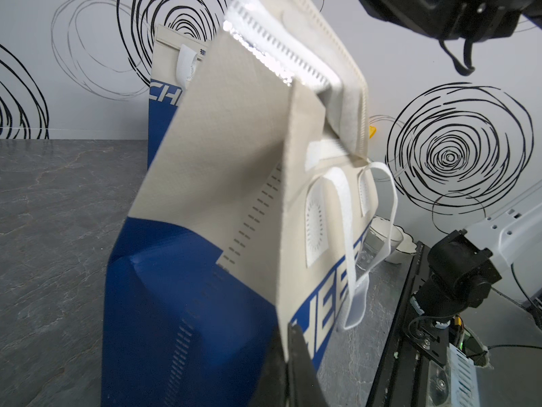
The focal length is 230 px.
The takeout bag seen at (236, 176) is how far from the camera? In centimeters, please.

approx. 9.0 centimeters

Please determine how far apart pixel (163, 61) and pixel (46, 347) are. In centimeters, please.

approx. 39.3 centimeters

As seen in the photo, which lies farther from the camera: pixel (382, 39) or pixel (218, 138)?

pixel (382, 39)

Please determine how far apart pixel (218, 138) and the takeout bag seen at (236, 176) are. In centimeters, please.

approx. 1.5 centimeters

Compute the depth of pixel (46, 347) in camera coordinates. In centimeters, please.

approx. 22.2 centimeters

